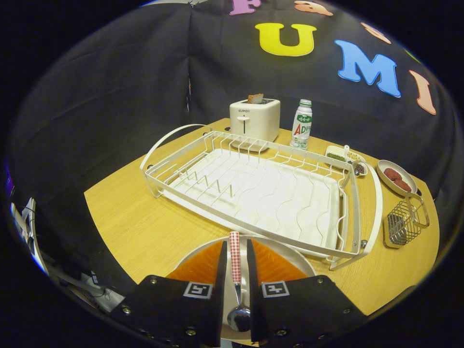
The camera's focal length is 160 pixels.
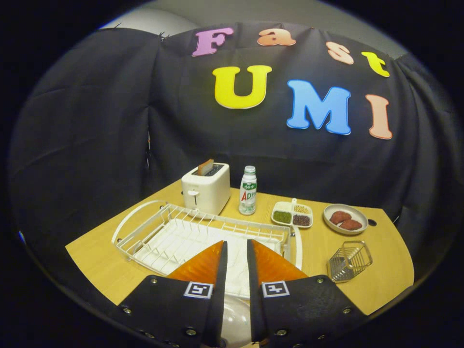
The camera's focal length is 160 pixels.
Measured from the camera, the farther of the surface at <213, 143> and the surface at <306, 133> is the surface at <213, 143>.
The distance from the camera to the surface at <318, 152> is 71.8cm.
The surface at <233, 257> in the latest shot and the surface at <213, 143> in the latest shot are 66.9cm apart.
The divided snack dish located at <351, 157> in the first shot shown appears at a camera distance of 43.9cm.
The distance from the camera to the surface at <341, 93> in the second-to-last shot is 51.4cm.
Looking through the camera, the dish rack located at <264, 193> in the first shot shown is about 32.2cm away.
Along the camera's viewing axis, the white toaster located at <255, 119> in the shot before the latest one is 40.6cm out.
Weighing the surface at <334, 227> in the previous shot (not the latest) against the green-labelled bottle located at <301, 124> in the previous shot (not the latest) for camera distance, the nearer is the surface at <334, 227> in the previous shot (not the latest).
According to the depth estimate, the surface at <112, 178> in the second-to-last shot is 41.3cm from the camera.
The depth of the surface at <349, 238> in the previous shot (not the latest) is 20.1cm.
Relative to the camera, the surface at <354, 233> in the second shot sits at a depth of 37.8cm.
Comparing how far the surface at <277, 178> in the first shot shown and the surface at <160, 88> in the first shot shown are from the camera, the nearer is the surface at <277, 178> in the first shot shown.
